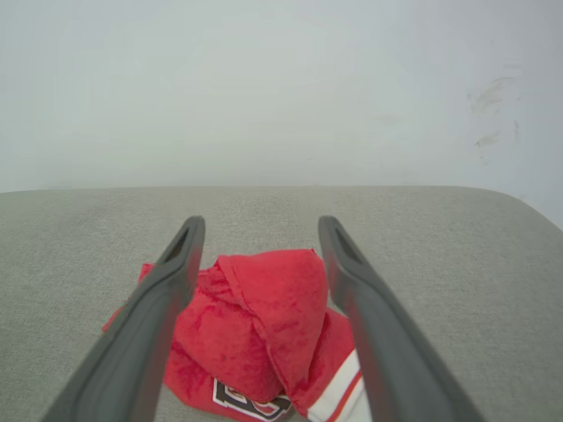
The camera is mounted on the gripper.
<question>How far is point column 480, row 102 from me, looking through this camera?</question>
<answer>572 millimetres</answer>
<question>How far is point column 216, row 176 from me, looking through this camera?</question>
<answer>697 millimetres</answer>
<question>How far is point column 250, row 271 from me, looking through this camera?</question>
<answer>197 millimetres</answer>
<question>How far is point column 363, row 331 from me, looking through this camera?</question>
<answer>72 millimetres</answer>
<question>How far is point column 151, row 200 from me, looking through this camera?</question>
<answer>473 millimetres</answer>
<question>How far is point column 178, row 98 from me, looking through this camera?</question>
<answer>603 millimetres</answer>
